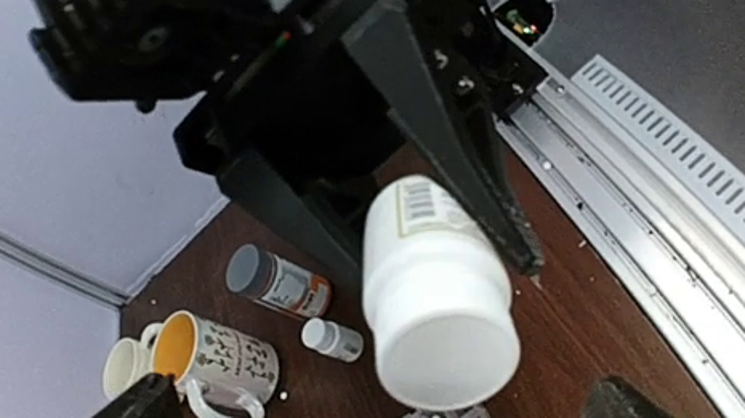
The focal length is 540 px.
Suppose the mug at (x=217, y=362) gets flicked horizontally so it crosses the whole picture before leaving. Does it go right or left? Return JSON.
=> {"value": "right"}
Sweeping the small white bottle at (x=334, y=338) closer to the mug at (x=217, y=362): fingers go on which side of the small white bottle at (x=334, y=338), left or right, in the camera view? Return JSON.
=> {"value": "right"}
